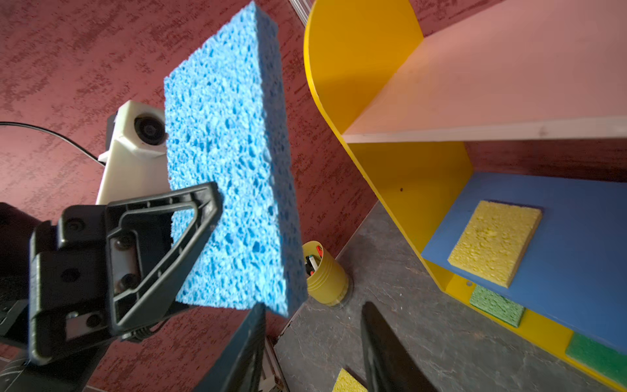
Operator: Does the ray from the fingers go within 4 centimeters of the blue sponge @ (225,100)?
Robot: No
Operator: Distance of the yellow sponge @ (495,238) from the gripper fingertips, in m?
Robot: 0.365
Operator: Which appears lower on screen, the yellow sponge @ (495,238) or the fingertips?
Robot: The fingertips
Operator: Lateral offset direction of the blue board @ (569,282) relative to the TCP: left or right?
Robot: right
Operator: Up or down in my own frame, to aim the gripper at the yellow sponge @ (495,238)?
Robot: down
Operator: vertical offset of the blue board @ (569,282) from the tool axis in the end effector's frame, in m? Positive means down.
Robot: 0.122
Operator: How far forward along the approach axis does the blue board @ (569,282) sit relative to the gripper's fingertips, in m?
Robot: 0.123
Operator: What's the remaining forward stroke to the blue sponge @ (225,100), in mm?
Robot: 49
